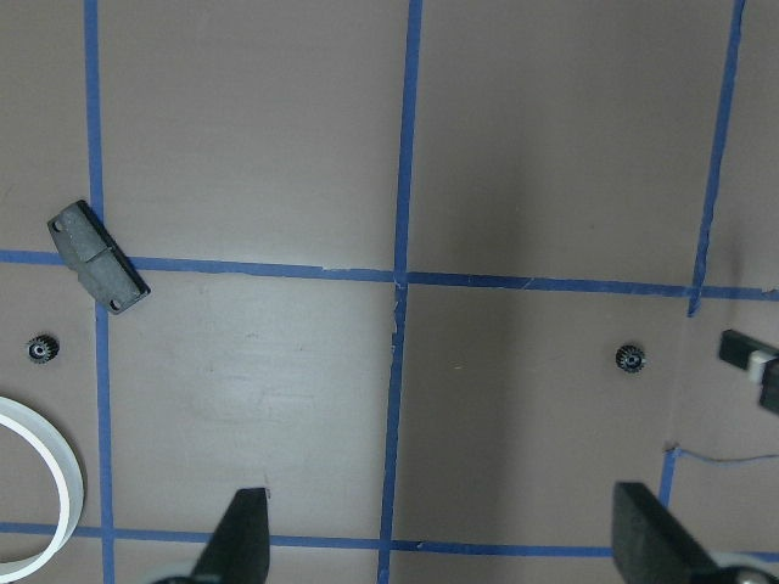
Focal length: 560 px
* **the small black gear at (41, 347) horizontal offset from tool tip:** Left by 29.5cm.
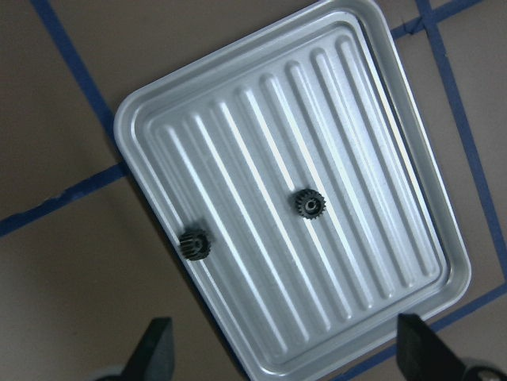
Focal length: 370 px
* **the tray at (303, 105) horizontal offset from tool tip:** Right by 2.3cm.
